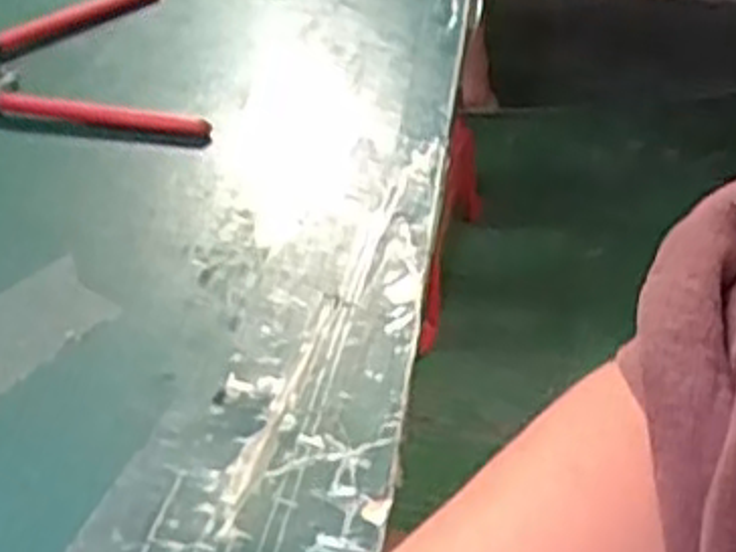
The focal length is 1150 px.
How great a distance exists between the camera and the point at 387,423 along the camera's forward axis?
1.338 feet

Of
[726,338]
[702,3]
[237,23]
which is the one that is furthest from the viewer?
[702,3]

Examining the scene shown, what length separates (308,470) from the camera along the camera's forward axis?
39.0 cm

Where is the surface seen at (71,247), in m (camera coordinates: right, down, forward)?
(-0.119, -0.011, 0.481)

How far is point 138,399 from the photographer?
0.41 metres

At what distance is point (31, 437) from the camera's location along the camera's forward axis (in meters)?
0.40

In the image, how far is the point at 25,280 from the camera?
46.5 cm

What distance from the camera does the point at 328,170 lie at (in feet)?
1.70

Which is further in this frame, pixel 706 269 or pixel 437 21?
pixel 437 21

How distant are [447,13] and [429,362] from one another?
88.8 centimetres

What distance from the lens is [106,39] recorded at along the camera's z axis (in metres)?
0.61

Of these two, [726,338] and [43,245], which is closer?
[726,338]

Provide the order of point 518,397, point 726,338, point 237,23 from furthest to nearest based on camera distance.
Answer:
1. point 518,397
2. point 237,23
3. point 726,338

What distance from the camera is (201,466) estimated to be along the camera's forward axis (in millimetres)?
392

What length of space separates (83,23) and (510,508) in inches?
16.60

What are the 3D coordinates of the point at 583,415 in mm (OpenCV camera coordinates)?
(60, 39, 315)

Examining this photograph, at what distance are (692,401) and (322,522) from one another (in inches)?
5.45

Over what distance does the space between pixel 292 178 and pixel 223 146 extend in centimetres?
4.1

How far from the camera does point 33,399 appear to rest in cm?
41.7

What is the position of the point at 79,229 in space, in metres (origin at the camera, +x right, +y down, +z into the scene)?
(-0.117, -0.019, 0.489)

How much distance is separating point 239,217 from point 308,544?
0.570ft

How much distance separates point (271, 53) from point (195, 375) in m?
0.23

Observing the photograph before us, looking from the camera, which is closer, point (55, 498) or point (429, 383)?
point (55, 498)
